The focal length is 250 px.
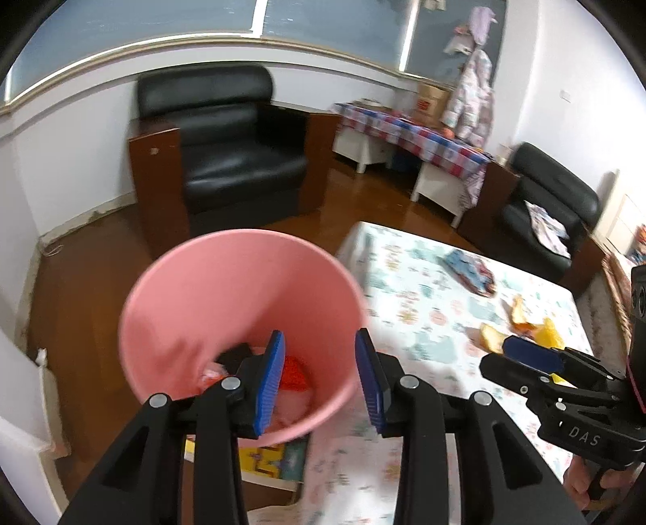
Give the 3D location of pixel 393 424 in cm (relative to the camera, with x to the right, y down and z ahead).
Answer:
(2.2, 4.6, 6.4)

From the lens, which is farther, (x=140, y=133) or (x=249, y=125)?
(x=249, y=125)

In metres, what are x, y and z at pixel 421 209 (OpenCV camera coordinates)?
(0.700, -0.455, 1.607)

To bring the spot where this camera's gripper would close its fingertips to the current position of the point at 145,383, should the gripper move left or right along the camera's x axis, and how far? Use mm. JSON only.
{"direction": "left", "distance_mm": 141}

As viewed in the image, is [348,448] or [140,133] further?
[140,133]

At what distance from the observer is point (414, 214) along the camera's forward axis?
153.2cm

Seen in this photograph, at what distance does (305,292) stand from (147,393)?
206 millimetres

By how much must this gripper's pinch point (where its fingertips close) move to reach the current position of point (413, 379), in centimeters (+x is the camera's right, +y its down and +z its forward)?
(3.2, 0.2, -5.3)

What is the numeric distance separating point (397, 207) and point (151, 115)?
5.110 feet

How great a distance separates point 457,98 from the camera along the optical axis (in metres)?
1.20

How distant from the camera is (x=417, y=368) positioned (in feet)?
0.74

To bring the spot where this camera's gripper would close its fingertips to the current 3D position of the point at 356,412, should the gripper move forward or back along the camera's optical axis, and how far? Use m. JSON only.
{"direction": "forward", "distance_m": 0.050}

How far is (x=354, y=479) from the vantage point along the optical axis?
0.454ft

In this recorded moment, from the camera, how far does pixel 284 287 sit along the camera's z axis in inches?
12.42

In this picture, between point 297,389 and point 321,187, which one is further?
point 321,187

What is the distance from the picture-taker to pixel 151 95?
0.75 meters

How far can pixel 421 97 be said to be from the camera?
1.43 metres

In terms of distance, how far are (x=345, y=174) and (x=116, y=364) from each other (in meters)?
1.87

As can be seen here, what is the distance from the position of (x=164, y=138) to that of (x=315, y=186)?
0.76 meters

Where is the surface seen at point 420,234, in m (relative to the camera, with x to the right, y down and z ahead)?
(0.575, -0.230, 1.361)

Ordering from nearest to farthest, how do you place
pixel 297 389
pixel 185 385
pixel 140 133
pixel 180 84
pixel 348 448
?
pixel 348 448 → pixel 185 385 → pixel 297 389 → pixel 140 133 → pixel 180 84

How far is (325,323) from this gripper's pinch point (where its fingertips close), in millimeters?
146

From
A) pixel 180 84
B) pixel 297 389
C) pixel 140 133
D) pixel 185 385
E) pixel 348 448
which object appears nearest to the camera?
pixel 348 448

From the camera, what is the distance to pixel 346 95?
67.55 inches

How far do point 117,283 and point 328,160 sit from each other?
1.13 meters

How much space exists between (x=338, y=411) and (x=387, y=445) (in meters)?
0.05

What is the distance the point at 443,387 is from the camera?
0.692ft
